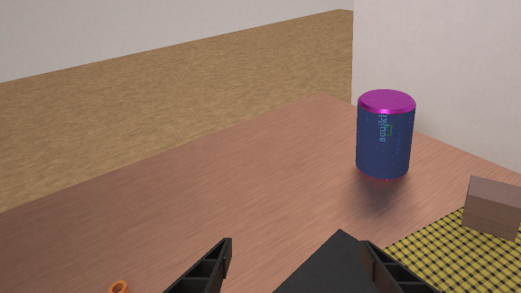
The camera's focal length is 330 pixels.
Input: What's the planar correction from the current tool axis to the can at (385, 133)? Roughly is fine. Write numbers in words.
Output: thirteen centimetres right and three centimetres up
Input: If I'm looking through this camera, how far away is the can at (385, 133)? Roughly is fine. Write numbers in words.
Output: forty-two centimetres
Input: Report the distance pixel (317, 203) lies ahead of the fingertips along the gripper's heading. Roughly is fine. Write numbers in words.
Output: twenty-seven centimetres
Input: Hey, is the block at (493, 207) within 10 centimetres of your fingertips right now? Answer yes or no.
Output: no
Input: how much further forward from the fingertips to pixel (351, 239)
Roughly is fine. Write numbers in words.
Output: sixteen centimetres
